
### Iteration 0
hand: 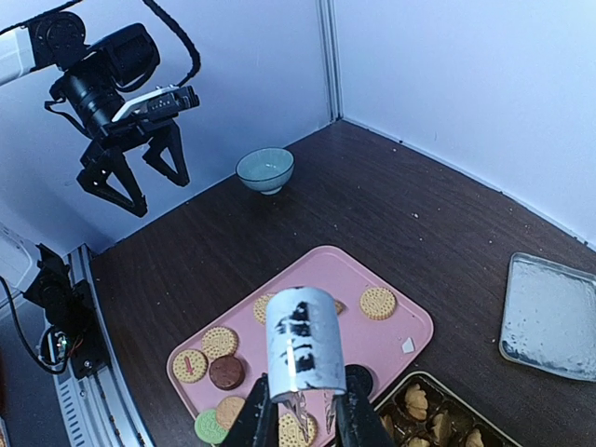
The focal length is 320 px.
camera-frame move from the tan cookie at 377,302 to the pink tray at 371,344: 1 centimeter to the left, 5 centimeters down and 3 centimeters back

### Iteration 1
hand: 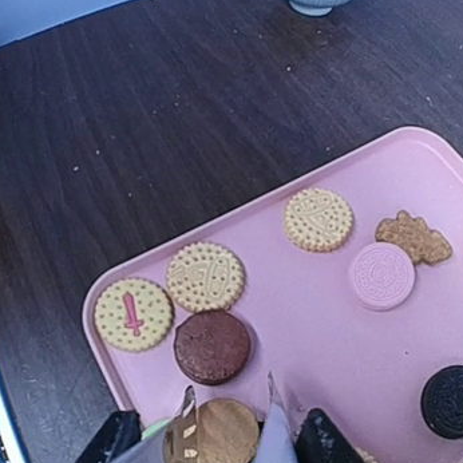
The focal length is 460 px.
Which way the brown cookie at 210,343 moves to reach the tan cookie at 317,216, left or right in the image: right.
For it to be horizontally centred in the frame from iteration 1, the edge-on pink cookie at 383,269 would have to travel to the left.
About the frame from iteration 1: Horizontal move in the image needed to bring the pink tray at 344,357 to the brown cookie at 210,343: left.
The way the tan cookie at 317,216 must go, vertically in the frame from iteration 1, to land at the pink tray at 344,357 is down.
